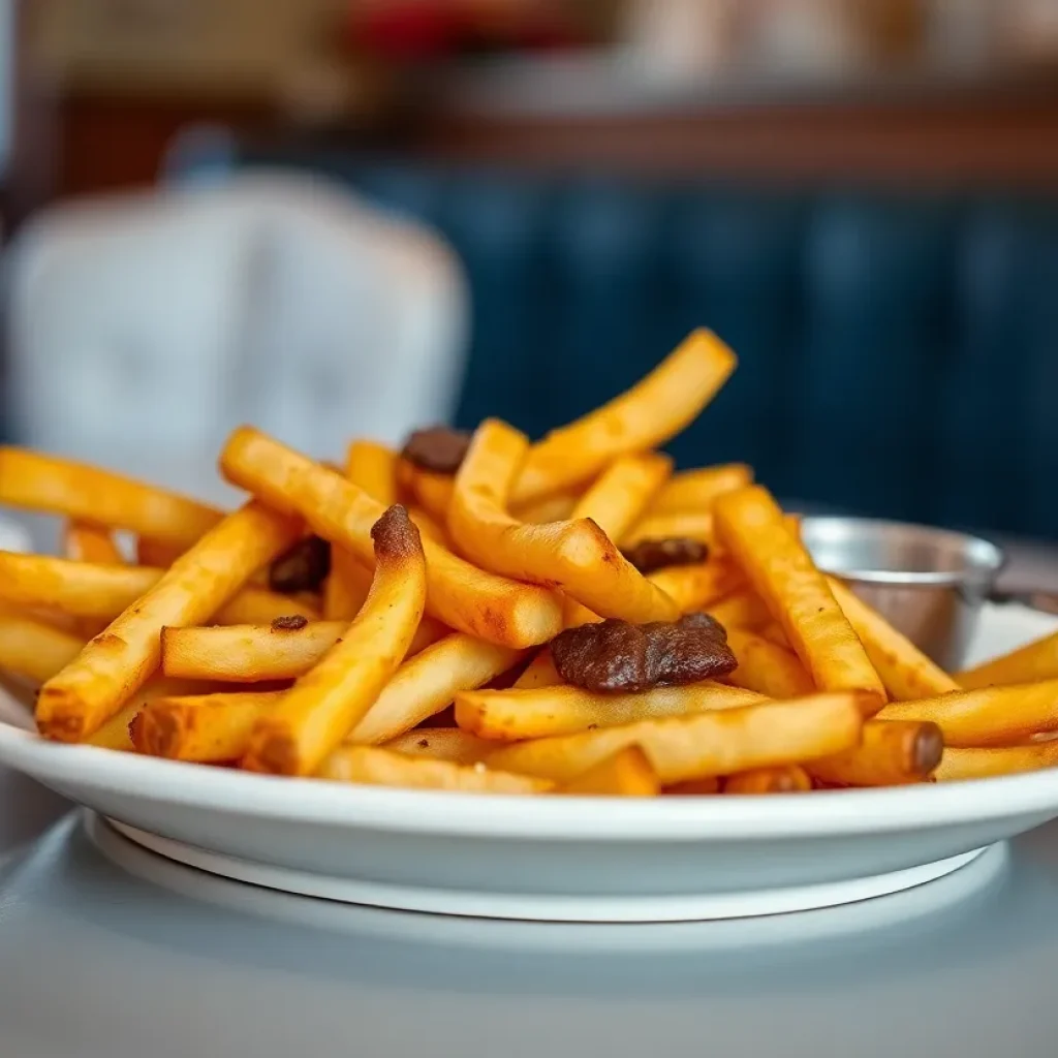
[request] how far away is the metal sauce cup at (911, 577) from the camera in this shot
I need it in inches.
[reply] roughly 27.9in
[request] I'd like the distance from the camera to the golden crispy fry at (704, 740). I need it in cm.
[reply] roughly 52.6cm
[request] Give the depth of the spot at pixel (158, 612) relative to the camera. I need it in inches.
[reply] roughly 22.6in
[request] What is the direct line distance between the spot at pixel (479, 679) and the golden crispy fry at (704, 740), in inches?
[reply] roughly 2.4in
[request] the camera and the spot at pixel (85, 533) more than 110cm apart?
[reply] nope
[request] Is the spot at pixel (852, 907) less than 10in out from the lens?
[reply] nope
